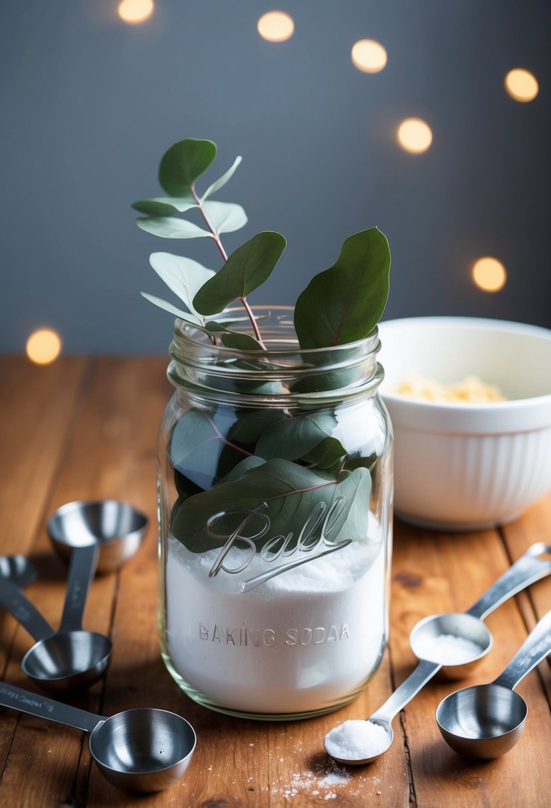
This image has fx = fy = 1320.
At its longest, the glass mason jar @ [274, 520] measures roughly 0.17 meters.
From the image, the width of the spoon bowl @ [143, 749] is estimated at 0.04 meters.
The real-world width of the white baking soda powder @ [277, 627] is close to 0.09 meters.
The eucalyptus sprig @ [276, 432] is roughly 0.07 meters across.
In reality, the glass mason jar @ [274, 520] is 0.09 meters wide.
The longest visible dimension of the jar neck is 0.09 meters.
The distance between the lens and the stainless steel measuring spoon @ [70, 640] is 0.60 meters.
